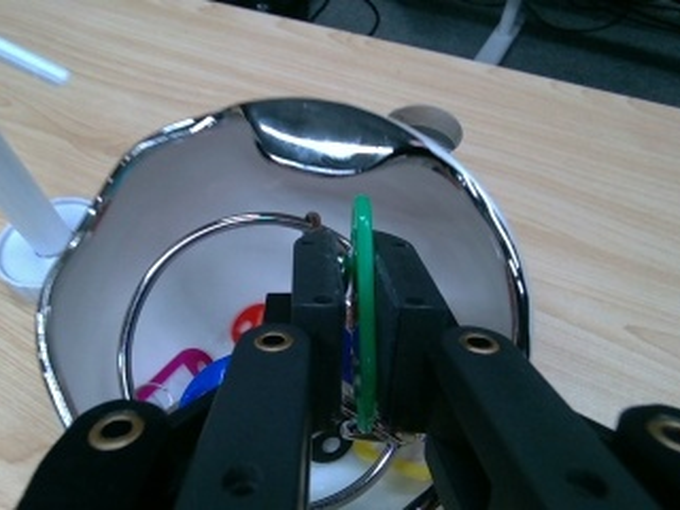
Input: What's the depth to the spot at pixel (500, 43)? Measure in mm. Tell me briefly.
Output: 1342 millimeters.
Input: Using depth, how far is the spot at pixel (440, 230) from the bowl seen at (181, 202)? Measure in mm. Tell me briefly.
Output: Somewhere around 90 millimeters.
Input: Compute the depth of the bowl seen at (181, 202) in camera coordinates. Measure in mm. Tell me briefly.
Output: 162 millimeters, roughly.
Input: What's the z-distance of the spot at pixel (421, 349) from the camera? Measure in mm. Tell me briefly.
Output: Close to 80 millimeters.
